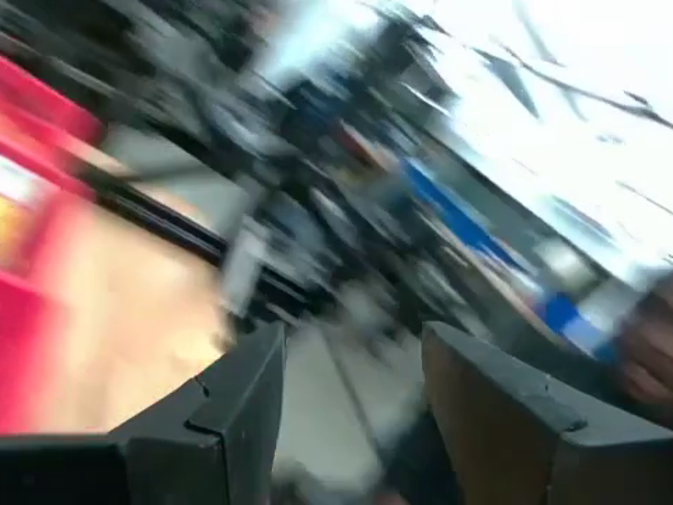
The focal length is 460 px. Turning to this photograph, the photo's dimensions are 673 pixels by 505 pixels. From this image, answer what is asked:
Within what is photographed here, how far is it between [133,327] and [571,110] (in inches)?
151.29

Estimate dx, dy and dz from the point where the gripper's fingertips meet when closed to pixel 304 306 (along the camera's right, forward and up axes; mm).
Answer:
(-68, 785, -86)

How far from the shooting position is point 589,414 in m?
0.063

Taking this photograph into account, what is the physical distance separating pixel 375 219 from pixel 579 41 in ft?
11.365

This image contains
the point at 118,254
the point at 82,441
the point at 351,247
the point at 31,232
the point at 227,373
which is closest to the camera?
the point at 82,441

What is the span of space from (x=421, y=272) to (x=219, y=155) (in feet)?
1.944

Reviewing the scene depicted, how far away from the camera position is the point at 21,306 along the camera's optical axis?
17.7cm

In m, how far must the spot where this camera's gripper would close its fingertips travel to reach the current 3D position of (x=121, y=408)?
0.389

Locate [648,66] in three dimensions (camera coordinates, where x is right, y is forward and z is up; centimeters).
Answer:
(222.1, 333.9, 132.6)

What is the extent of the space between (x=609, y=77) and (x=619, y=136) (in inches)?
17.33

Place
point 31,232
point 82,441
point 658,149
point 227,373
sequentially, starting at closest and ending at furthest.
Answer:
point 82,441, point 227,373, point 31,232, point 658,149

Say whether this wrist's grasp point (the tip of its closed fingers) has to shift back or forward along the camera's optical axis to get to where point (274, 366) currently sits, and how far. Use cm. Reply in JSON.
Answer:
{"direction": "back", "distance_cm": 2.4}

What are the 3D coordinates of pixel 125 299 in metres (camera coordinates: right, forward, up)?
(-0.256, 0.535, -0.057)

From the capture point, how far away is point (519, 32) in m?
3.571

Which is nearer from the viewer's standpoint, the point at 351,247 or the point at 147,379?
the point at 147,379

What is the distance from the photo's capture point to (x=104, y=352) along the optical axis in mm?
448

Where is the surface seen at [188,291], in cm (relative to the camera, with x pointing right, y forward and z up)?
(-21.6, 65.1, -5.6)

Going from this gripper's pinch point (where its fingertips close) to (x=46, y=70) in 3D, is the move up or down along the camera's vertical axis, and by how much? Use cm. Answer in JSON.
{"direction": "up", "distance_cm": 18.6}

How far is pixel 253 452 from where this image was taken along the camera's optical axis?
0.072 metres

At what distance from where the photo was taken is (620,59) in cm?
341.3

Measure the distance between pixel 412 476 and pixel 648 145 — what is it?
11.687 ft

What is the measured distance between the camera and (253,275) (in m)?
0.790

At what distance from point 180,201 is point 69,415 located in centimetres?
50.9

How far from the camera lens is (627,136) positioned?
3.426 m

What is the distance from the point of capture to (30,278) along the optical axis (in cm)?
18.9

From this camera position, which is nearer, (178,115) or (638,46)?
(178,115)

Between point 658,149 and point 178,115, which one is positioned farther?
point 658,149
